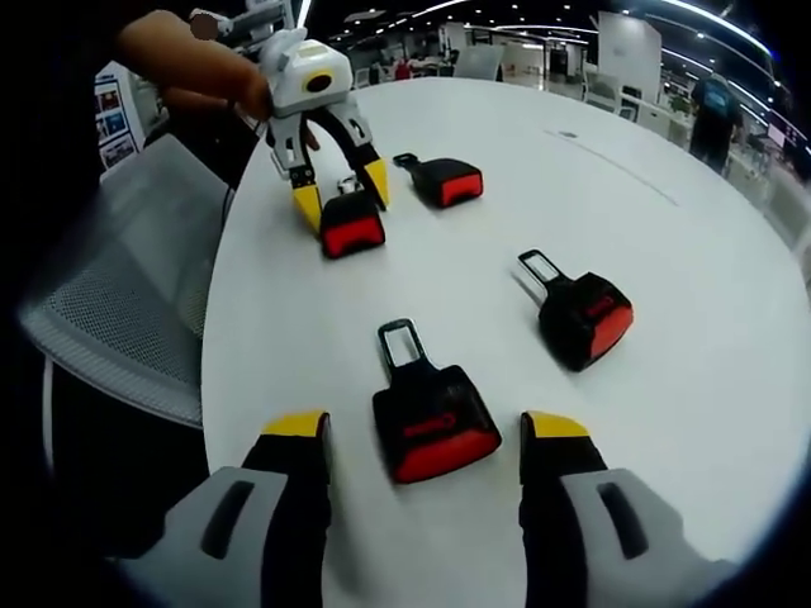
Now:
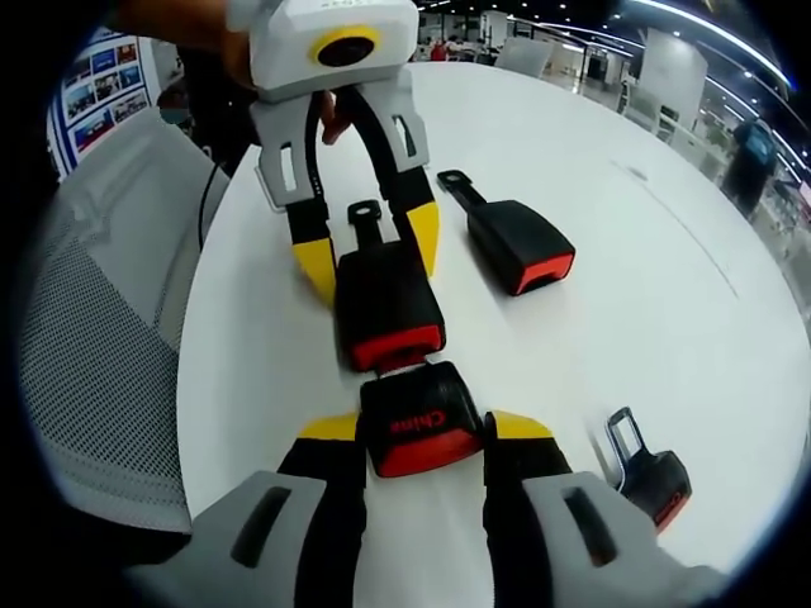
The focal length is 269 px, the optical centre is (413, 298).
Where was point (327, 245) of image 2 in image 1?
[314, 190]
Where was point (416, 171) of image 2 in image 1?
[366, 145]
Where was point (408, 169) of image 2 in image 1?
[362, 144]
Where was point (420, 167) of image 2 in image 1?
[368, 143]
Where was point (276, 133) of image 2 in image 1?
[283, 133]
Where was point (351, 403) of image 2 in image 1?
[336, 274]
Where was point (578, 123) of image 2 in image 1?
[521, 109]
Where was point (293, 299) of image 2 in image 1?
[297, 236]
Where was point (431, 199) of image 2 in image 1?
[378, 158]
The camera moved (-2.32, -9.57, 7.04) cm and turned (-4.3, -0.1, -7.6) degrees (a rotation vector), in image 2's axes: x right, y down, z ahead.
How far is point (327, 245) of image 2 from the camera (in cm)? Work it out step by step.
Same point in image 1: (314, 190)
Lens distortion: too large to triangulate
Estimated depth ≈ 14.0 cm
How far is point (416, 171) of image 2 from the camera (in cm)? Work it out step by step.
Same point in image 1: (366, 145)
Lens distortion: too large to triangulate
Estimated depth ≈ 14.5 cm
